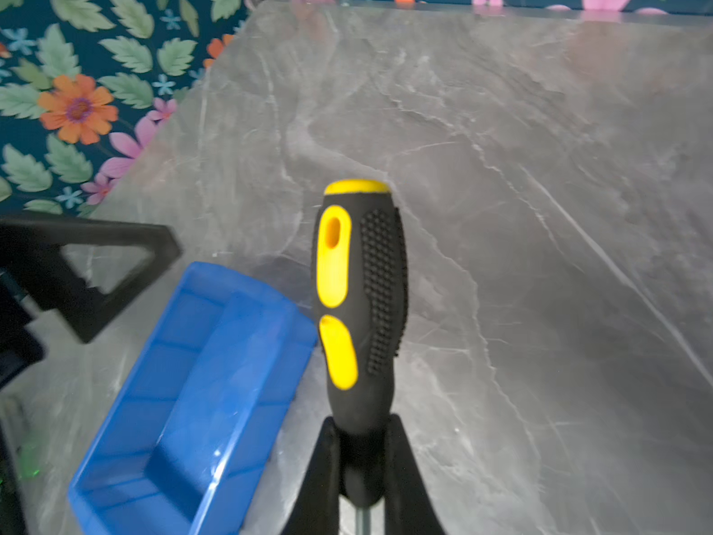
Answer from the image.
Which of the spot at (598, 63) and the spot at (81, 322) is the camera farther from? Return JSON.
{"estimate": "spot at (598, 63)"}
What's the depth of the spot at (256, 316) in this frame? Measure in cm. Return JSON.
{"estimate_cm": 30.9}
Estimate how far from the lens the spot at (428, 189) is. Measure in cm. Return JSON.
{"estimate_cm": 29.6}
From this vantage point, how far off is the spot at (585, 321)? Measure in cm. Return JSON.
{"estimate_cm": 21.5}
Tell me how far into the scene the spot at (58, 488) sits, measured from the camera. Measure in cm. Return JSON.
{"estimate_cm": 32.5}
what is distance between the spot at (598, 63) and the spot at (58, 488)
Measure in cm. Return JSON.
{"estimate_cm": 66.9}
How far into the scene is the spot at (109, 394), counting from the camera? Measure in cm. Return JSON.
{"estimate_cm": 34.6}
